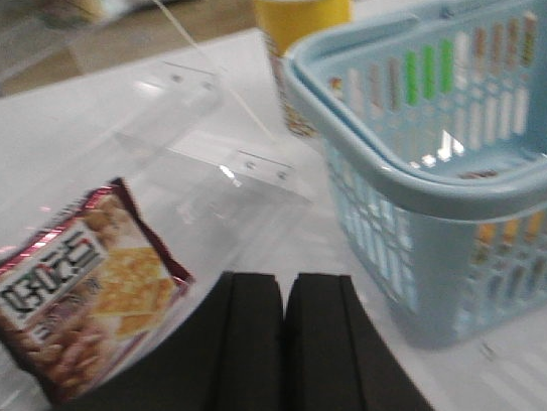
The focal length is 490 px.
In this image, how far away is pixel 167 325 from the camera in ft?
1.443

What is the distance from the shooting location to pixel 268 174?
1.936ft

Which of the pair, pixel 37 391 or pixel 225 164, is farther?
pixel 225 164

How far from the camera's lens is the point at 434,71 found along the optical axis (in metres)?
0.456

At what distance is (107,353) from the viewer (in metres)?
0.394

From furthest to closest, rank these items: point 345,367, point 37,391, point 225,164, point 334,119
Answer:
point 225,164, point 37,391, point 334,119, point 345,367

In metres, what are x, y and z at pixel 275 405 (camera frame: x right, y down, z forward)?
(0.000, 0.030, 0.075)

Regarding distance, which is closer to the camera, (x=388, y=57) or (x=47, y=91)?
(x=388, y=57)

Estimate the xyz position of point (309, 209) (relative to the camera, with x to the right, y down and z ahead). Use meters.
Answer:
(0.040, 0.004, 0.536)

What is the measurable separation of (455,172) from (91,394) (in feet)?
1.687

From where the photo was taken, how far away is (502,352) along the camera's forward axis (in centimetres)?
38.4

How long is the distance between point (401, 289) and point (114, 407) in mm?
348

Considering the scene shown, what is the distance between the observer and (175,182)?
60.3cm

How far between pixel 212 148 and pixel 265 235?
0.609 feet

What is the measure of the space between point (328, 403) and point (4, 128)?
80.7 cm

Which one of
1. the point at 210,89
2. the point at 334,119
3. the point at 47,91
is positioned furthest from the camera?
the point at 47,91

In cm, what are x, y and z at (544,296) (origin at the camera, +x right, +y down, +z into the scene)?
(21.8, 7.3, 39.6)

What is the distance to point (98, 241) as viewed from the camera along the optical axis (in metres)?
0.385

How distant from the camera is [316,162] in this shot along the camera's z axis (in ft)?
1.961

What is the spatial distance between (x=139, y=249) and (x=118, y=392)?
0.354 meters

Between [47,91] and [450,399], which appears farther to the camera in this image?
[47,91]

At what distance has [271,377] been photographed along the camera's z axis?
0.265ft

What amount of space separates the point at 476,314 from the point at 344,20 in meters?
0.339
